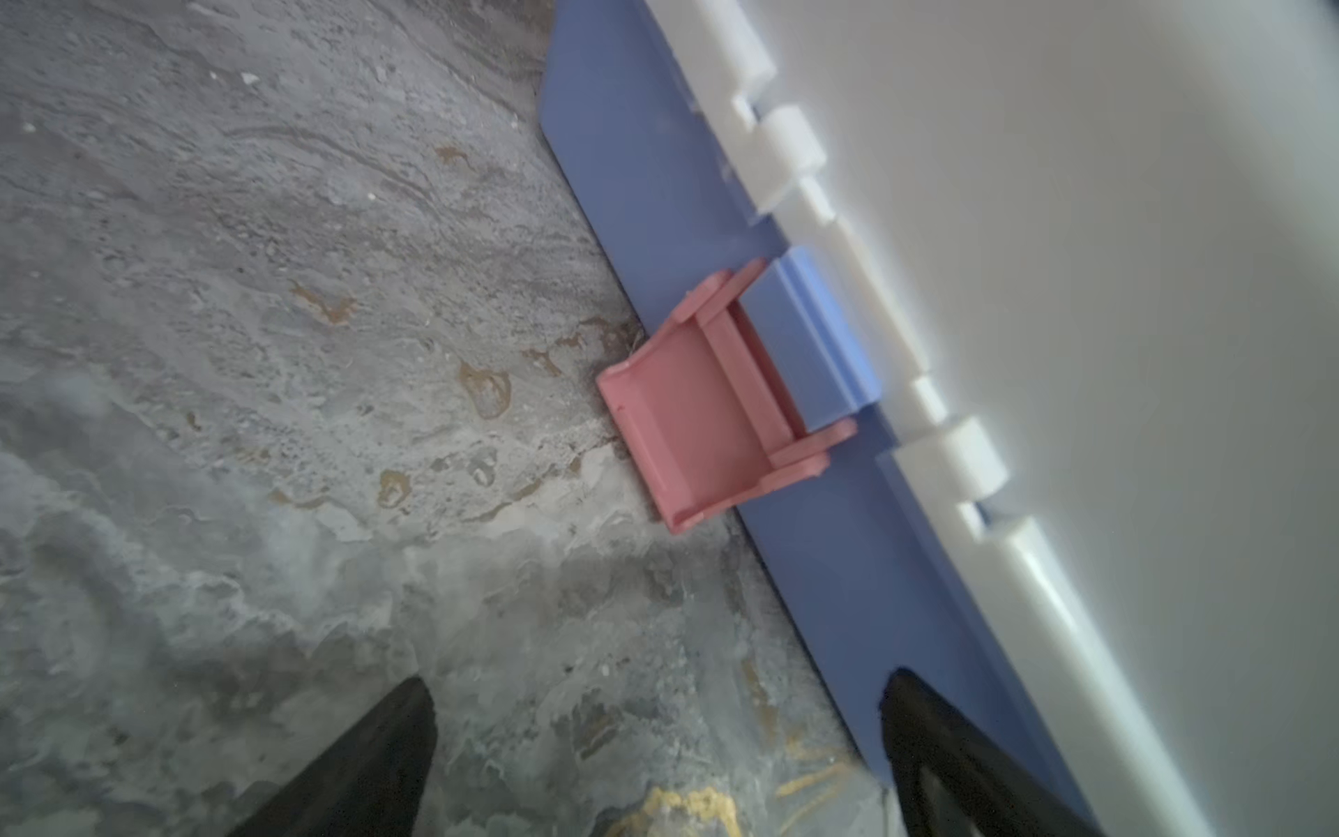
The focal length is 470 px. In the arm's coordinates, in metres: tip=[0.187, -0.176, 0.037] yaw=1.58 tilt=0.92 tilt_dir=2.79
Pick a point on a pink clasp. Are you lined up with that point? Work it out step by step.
Pink clasp: pixel (695, 406)
Where the gripper would land if lowered vertically: (600, 686)
Offset right in the image ≈ 0.013 m
Offset up in the image ≈ 0.063 m
Image right, in the arm's axes = (cos(yaw), sin(yaw)) = (cos(1.58), sin(1.58)) = (-0.009, 1.000)
Image up, in the arm's axes = (-sin(yaw), cos(yaw)) = (-1.000, -0.009)
Move = offset right × image right + offset up × image up = 0.013 × (-0.009, 1.000) + 0.063 × (-1.000, -0.009) = (-0.063, 0.012) m
Goal = tip + move = (0.187, -0.176) + (-0.063, 0.012) = (0.124, -0.164) m
Length of the move = √((-0.063)² + 0.012²) = 0.064 m
Lined up (within 0.02 m)? 0.064 ≥ 0.02, so no
